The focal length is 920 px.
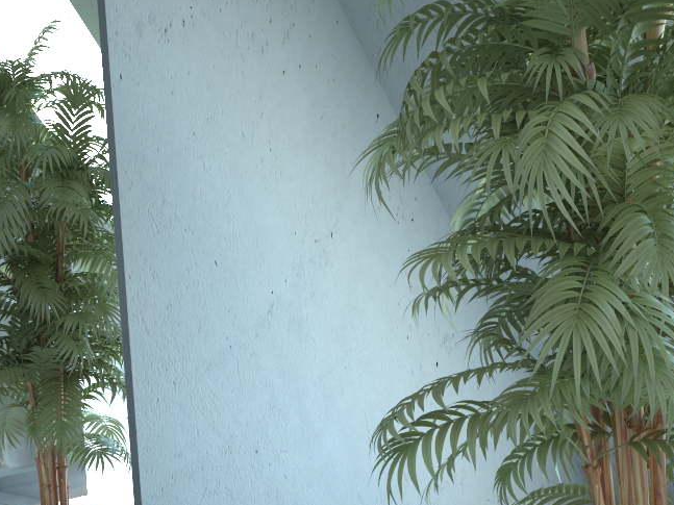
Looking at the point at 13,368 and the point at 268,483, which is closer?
the point at 13,368

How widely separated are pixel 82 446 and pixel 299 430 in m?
0.69

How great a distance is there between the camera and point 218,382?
239 centimetres

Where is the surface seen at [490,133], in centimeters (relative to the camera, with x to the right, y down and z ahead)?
(25, -19, 156)

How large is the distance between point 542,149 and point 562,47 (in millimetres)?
515

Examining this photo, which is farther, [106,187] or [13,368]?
[106,187]

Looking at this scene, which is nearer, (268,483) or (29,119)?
(29,119)

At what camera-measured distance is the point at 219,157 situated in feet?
8.08

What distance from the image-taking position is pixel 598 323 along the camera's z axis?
1.33 m

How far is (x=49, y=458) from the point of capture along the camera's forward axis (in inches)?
79.7

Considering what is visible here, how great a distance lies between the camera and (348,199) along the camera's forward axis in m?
2.83

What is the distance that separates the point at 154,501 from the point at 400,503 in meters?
0.95

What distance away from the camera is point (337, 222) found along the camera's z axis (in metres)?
2.78

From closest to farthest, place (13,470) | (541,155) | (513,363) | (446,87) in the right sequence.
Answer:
(541,155) < (446,87) < (513,363) < (13,470)

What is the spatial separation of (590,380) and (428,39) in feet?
4.96

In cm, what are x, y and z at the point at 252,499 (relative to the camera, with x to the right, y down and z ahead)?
(-23, 66, 243)

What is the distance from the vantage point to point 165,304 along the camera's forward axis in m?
2.28

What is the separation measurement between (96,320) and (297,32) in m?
1.08

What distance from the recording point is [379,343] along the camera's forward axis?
9.43 feet

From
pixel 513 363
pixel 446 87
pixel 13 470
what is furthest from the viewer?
pixel 13 470

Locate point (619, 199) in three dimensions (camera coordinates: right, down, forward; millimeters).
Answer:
(499, -93, 1686)

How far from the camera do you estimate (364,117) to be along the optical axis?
2914 millimetres

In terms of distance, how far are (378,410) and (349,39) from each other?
115 centimetres
